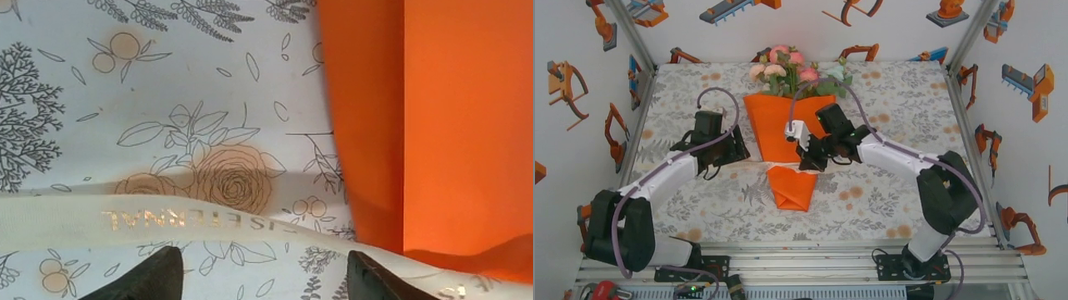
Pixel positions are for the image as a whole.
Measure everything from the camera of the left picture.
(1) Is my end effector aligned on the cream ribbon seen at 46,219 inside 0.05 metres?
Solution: no
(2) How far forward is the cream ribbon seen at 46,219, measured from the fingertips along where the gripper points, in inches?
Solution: 1.1
